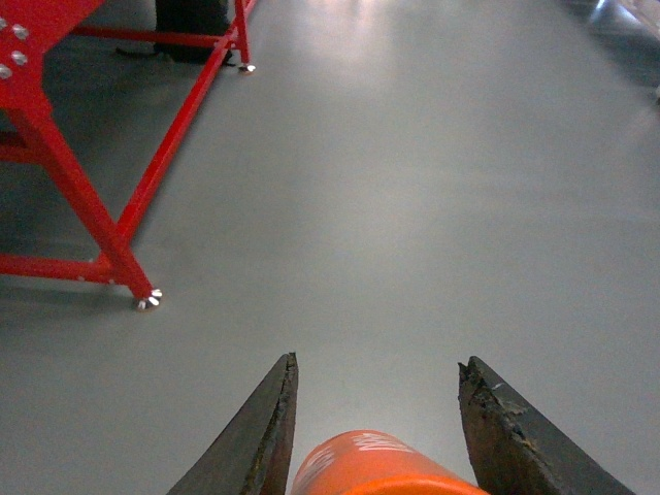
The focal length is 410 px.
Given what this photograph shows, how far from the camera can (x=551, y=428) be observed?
0.070 m

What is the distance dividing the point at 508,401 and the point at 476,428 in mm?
18

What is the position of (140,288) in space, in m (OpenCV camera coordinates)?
(-0.522, 0.081, 1.105)

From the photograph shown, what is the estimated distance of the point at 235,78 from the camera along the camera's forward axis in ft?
6.689

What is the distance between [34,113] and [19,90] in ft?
0.142

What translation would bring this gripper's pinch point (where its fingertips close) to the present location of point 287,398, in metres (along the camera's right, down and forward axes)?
(-0.019, 0.005, -0.018)

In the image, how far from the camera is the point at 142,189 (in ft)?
4.206

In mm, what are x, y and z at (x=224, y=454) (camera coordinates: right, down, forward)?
(-18, 33, 68)

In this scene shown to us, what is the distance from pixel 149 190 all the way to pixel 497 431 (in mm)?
1373

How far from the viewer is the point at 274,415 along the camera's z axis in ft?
0.252

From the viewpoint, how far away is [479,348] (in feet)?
3.784

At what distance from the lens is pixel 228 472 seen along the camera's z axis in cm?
6.5

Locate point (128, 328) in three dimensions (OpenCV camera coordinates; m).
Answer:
(-0.567, 0.193, 1.128)

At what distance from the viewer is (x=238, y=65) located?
2136mm

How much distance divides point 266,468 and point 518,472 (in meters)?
0.043

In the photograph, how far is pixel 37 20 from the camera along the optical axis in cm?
65.0

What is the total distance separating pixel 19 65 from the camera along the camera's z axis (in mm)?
621

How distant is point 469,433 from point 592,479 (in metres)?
0.039
